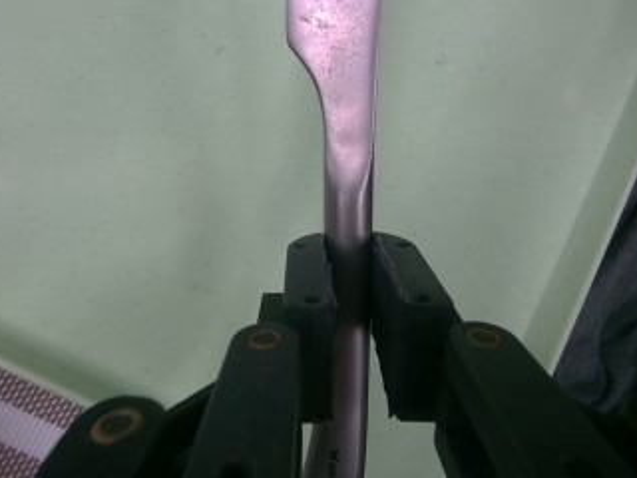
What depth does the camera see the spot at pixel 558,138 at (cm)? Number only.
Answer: 18.4
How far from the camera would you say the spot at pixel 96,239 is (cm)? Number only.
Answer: 14.3
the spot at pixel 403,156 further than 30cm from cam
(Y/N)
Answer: N.
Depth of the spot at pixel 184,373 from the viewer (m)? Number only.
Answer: 0.146
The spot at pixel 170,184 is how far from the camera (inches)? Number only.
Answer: 5.9
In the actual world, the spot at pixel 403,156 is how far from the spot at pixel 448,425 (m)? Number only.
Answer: 0.118
